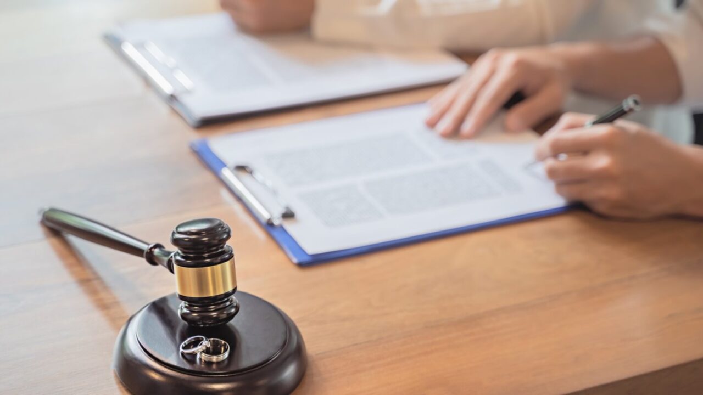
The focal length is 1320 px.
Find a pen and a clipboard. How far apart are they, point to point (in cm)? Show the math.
Pen: at (605, 119), depth ≈ 123.6 cm
Clipboard: at (342, 254), depth ≈ 111.7 cm
Difference in the image plane ≈ 27.5 cm
Depth difference = 123.6 − 111.7 = 11.9 cm
Distance = √(difference in the image plane² + depth difference²) = √(27.5² + 11.9²) = 30.0 cm
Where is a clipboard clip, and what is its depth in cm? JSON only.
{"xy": [253, 197], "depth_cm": 118.4}
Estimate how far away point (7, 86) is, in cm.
144.7
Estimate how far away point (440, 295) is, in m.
1.068
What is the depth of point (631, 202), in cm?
118.5
